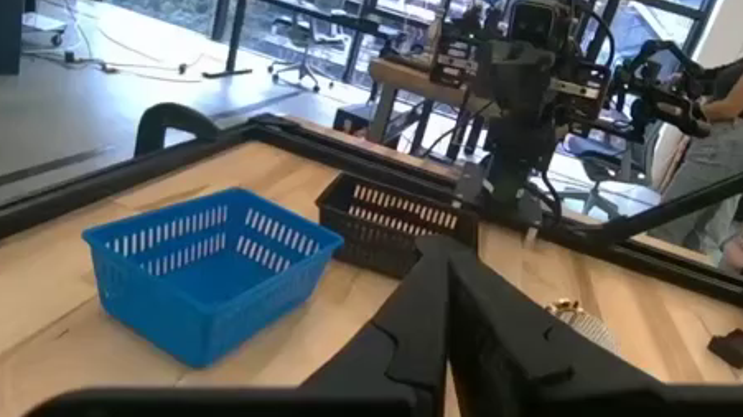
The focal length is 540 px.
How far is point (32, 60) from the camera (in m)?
3.582
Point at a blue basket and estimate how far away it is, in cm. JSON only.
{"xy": [208, 266], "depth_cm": 42.9}
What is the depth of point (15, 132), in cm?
250.5
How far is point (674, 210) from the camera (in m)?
0.679
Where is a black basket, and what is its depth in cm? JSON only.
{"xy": [358, 218], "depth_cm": 48.3}
